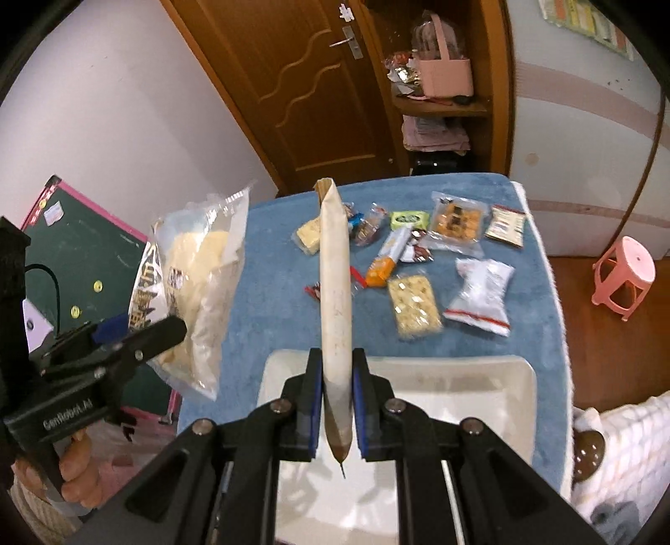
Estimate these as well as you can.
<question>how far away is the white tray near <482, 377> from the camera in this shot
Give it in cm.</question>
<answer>26.3 cm.</answer>
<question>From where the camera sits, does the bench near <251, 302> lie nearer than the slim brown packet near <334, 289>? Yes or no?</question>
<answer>No.</answer>
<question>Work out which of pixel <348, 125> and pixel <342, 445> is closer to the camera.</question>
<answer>Pixel <342, 445>.</answer>
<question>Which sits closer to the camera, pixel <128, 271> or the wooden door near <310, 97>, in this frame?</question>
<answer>Pixel <128, 271>.</answer>
